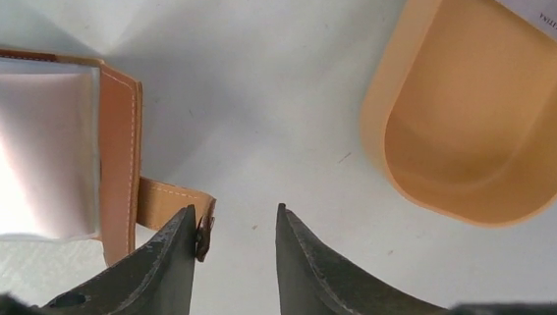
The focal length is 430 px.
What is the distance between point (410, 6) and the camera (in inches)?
8.36

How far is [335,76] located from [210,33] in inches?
2.77

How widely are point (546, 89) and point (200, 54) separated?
189 millimetres

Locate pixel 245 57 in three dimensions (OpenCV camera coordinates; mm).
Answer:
(-18, -53, 225)

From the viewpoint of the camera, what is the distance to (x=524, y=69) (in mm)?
242

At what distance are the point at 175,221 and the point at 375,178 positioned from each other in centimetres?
15.7

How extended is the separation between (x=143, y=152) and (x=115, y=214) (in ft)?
0.137

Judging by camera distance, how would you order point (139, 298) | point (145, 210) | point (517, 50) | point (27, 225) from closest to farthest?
point (139, 298) → point (145, 210) → point (27, 225) → point (517, 50)

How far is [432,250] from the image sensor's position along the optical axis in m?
0.270

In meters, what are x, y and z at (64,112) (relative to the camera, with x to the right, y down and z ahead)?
(-0.105, -0.022, 0.198)

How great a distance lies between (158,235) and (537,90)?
227 mm

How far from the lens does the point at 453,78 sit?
0.785 feet

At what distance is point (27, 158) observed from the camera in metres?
0.199

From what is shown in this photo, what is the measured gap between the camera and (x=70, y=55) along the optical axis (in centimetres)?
21.1

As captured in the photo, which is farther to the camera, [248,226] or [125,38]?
[248,226]

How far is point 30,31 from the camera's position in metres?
0.207

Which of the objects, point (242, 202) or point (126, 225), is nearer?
point (126, 225)

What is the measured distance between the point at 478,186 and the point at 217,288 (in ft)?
0.540

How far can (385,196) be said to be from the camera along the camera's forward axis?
10.08 inches

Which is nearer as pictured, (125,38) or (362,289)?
(362,289)

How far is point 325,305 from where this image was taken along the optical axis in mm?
69

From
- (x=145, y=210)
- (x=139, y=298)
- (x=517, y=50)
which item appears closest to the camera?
(x=139, y=298)

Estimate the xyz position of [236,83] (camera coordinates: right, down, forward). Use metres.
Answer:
(-0.023, -0.039, 0.228)
